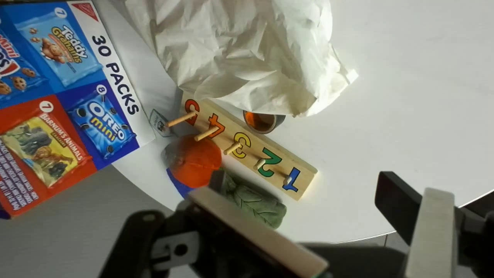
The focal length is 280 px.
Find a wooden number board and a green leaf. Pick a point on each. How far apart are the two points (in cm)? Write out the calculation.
Wooden number board: at (251, 148), depth ≈ 38.1 cm
Green leaf: at (256, 205), depth ≈ 40.1 cm
Gap in the image plane ≈ 8.1 cm
Depth gap = 40.1 − 38.1 = 2.0 cm
Distance = √(gap in the image plane² + depth gap²) = √(8.1² + 2.0²) = 8.3 cm
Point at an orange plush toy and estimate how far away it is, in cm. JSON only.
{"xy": [195, 160], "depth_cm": 37.5}
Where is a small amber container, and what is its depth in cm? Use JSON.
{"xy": [262, 121], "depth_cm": 35.4}
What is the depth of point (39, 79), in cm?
36.5
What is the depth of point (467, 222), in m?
0.111
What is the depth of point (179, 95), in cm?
42.3
